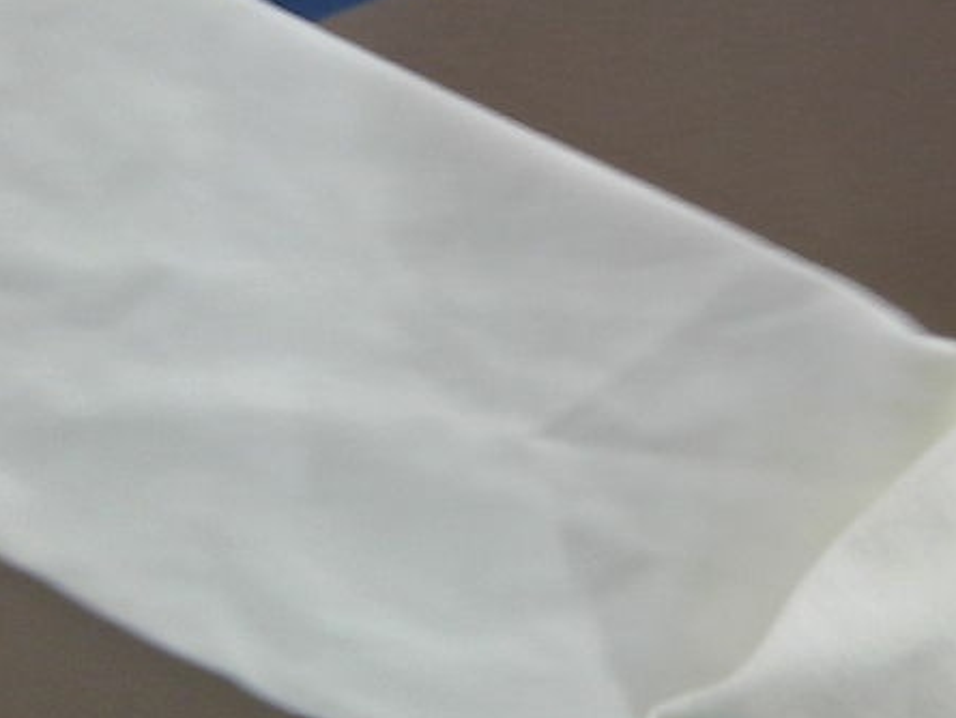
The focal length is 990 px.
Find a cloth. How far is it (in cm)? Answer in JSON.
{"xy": [533, 480], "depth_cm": 19.9}
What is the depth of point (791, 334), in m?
0.18
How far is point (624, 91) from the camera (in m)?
0.19
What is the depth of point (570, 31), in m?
0.19
